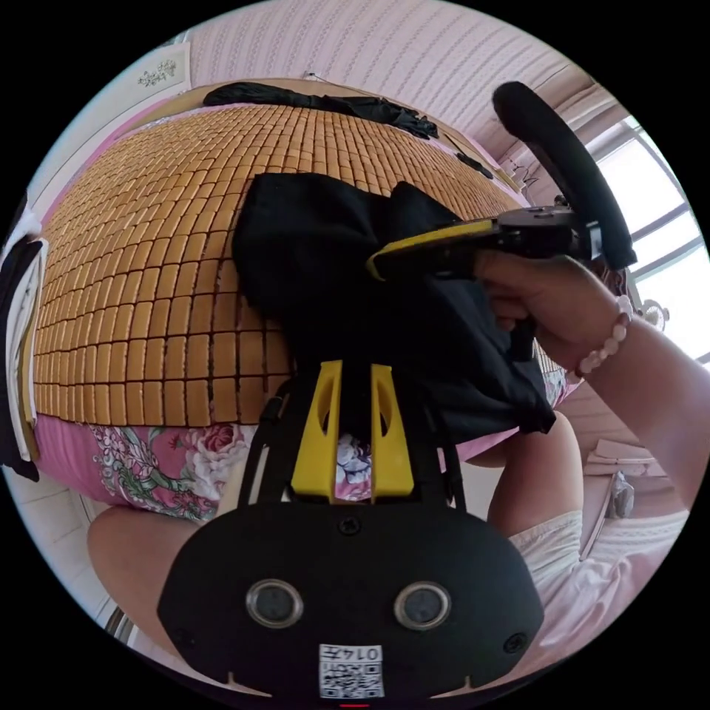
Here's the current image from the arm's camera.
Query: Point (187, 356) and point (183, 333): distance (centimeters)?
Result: 2.6 cm
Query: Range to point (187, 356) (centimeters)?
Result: 15.9 cm
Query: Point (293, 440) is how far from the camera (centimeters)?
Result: 7.6 cm
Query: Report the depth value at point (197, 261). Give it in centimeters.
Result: 17.6 cm
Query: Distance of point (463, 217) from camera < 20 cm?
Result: no
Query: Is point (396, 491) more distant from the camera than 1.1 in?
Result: yes
